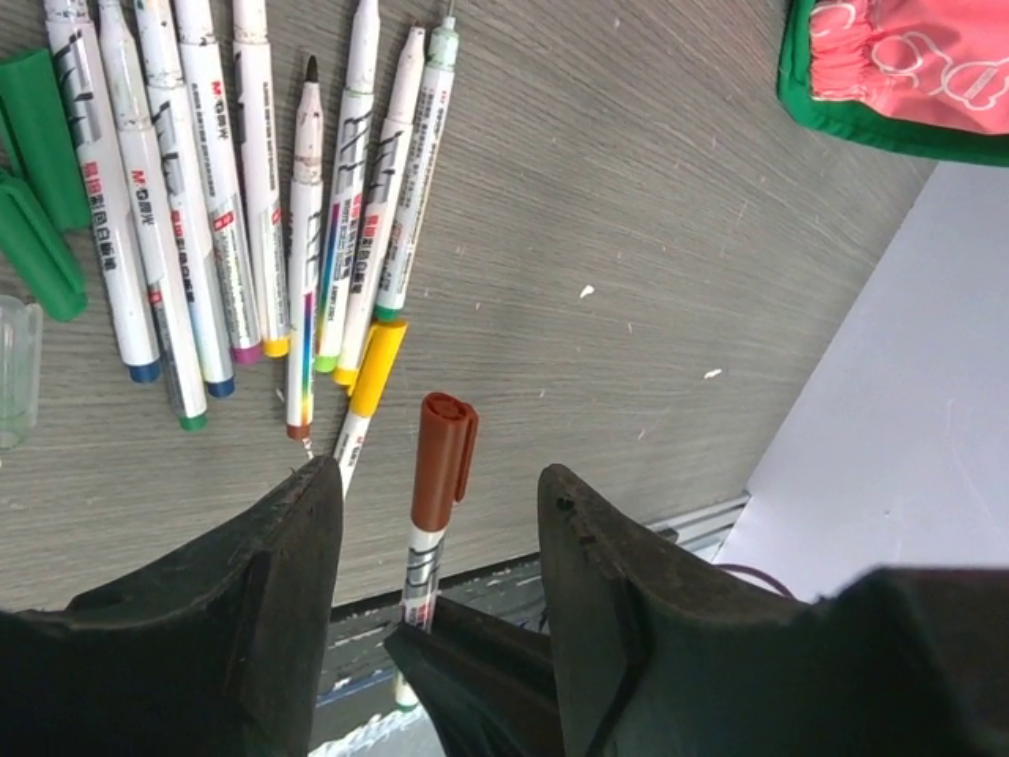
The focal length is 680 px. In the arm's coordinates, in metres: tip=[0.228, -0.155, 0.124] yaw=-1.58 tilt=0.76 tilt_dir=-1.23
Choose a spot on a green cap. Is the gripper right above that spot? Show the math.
Green cap: at (18, 78)
Going straight down, the gripper lands at: (220, 296)
Gap right in the picture ≈ -0.035 m
Gap up in the picture ≈ 0.069 m
Picture right, in the arm's axes = (cos(yaw), sin(yaw)) = (cos(-1.58), sin(-1.58)) = (-0.009, -1.000)
Picture up, in the arm's axes = (-sin(yaw), cos(yaw)) = (1.000, -0.009)
Move = gap right × picture right + gap up × picture up = -0.035 × (-0.009, -1.000) + 0.069 × (1.000, -0.009) = (0.069, 0.034) m
New position = tip + move = (0.228, -0.155) + (0.069, 0.034) = (0.297, -0.121) m
Distance to move = √(0.069² + 0.034²) = 0.077 m
Lined up (within 0.02 m)? 0.077 ≥ 0.02, so no
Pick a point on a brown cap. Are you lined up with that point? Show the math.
Brown cap: at (450, 418)
Going straight down, the gripper lands at: (220, 296)
Gap right in the picture ≈ 0.013 m
Gap up in the picture ≈ 0.000 m
Picture right, in the arm's axes = (cos(yaw), sin(yaw)) = (cos(-1.58), sin(-1.58)) = (-0.009, -1.000)
Picture up, in the arm's axes = (-sin(yaw), cos(yaw)) = (1.000, -0.009)
Move = gap right × picture right + gap up × picture up = 0.013 × (-0.009, -1.000) + 0.000 × (1.000, -0.009) = (0.000, -0.013) m
New position = tip + move = (0.228, -0.155) + (0.000, -0.013) = (0.228, -0.168) m
Distance to move = √(0.000² + (-0.013)²) = 0.013 m
Lined up (within 0.02 m)? 0.013 < 0.02, so yes
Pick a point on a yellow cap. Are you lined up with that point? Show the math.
Yellow cap: at (385, 331)
Going straight down, the gripper lands at: (220, 296)
Gap right in the picture ≈ 0.062 m
Gap up in the picture ≈ -0.038 m
Picture right, in the arm's axes = (cos(yaw), sin(yaw)) = (cos(-1.58), sin(-1.58)) = (-0.009, -1.000)
Picture up, in the arm's axes = (-sin(yaw), cos(yaw)) = (1.000, -0.009)
Move = gap right × picture right + gap up × picture up = 0.062 × (-0.009, -1.000) + (-0.038) × (1.000, -0.009) = (-0.039, -0.062) m
New position = tip + move = (0.228, -0.155) + (-0.039, -0.062) = (0.189, -0.217) m
Distance to move = √((-0.039)² + (-0.062)²) = 0.073 m
Lined up (within 0.02 m)? 0.073 ≥ 0.02, so no
